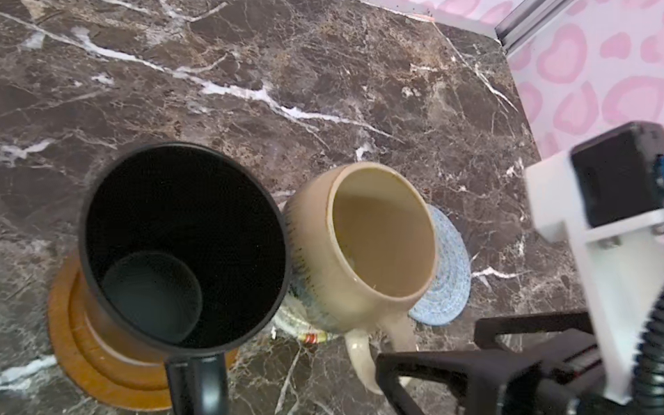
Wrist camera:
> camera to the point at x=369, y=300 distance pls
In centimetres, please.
26.2 centimetres
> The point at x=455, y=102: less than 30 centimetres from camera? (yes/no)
no
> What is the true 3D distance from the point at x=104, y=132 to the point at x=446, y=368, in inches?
10.2 inches
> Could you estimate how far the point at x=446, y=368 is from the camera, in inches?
7.0 inches
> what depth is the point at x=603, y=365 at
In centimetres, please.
16.7 centimetres
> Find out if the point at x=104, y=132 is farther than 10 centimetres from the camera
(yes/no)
yes
